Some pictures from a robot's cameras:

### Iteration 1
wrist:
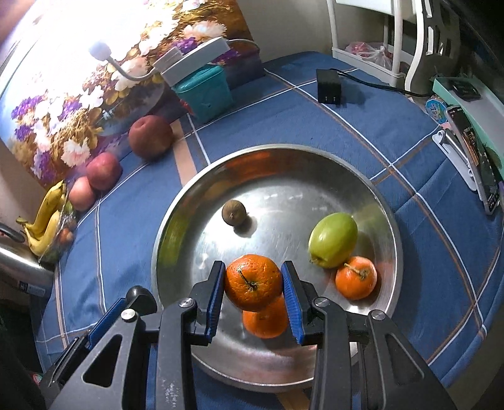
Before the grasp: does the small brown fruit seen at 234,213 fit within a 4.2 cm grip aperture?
Yes.

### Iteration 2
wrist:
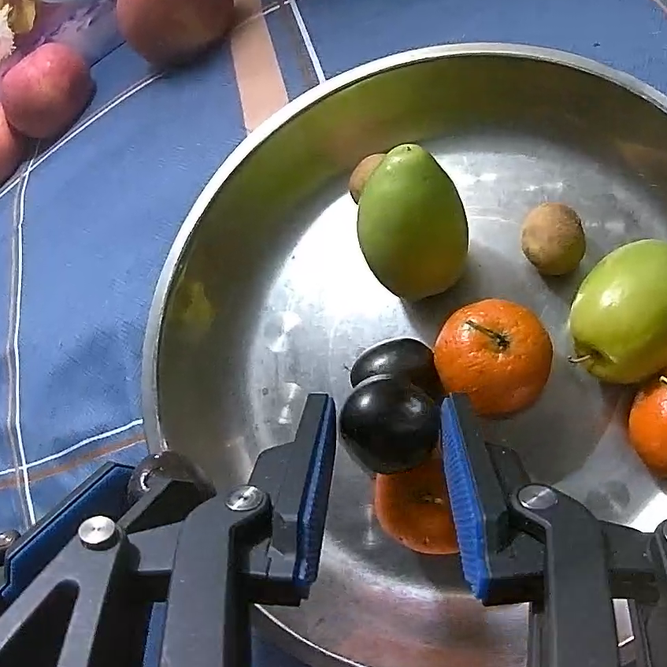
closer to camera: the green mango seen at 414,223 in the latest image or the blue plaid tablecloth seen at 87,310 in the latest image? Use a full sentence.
The green mango seen at 414,223 in the latest image and the blue plaid tablecloth seen at 87,310 in the latest image differ in depth, and the closer of them is the green mango.
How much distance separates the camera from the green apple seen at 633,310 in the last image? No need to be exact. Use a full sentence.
Looking through the camera, the green apple seen at 633,310 in the last image is about 13 cm away.
